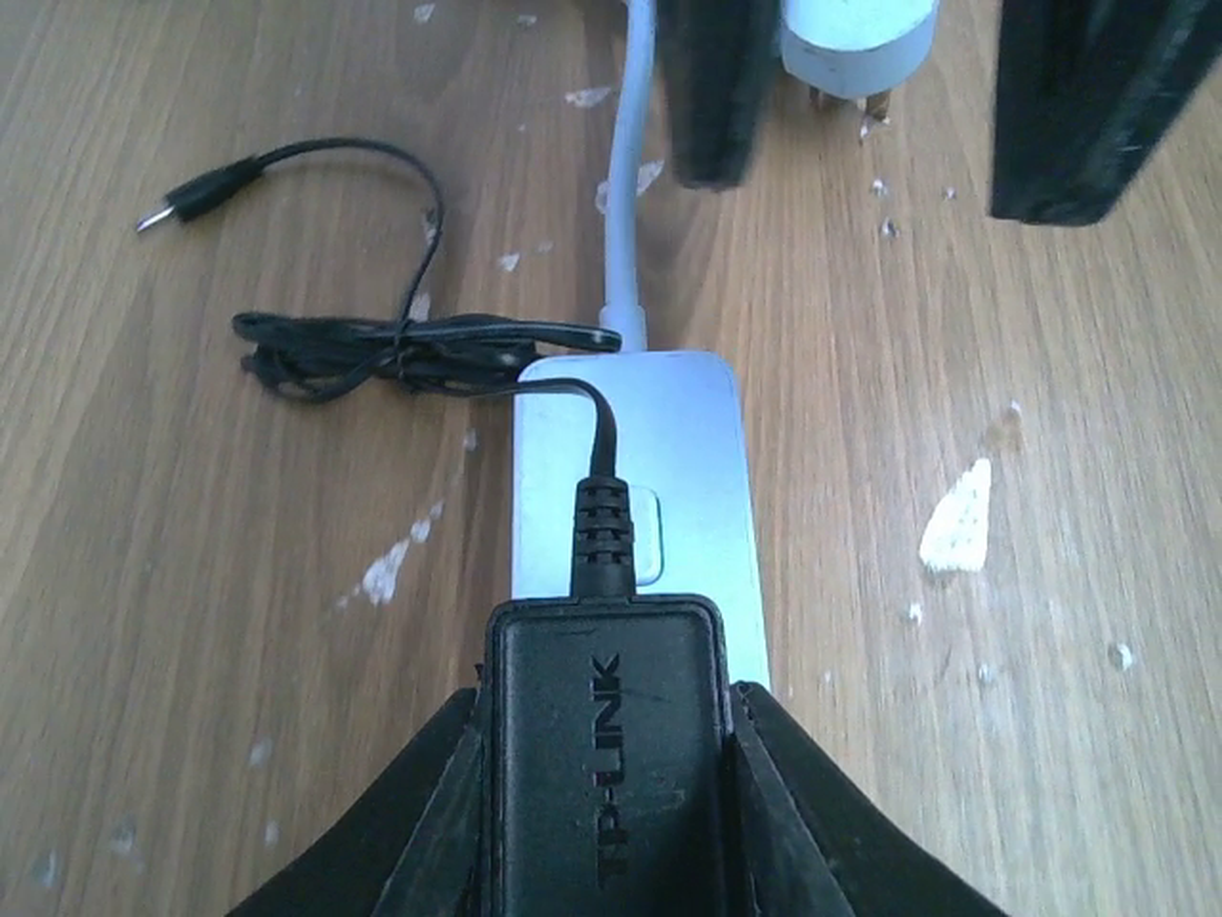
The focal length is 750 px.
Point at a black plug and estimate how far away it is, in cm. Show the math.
Pixel: (205, 191)
Edges: (137, 227), (261, 165)
Size in pixels = √((261 − 137)² + (227 − 165)²) = 139 px
Actual size ≈ 3.7 cm
Depth = focal length × actual size / size in pixels = 750 × 3.7 / 139 = 20.0 cm
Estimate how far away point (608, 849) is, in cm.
7.3
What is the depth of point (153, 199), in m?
0.201
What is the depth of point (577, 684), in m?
0.079
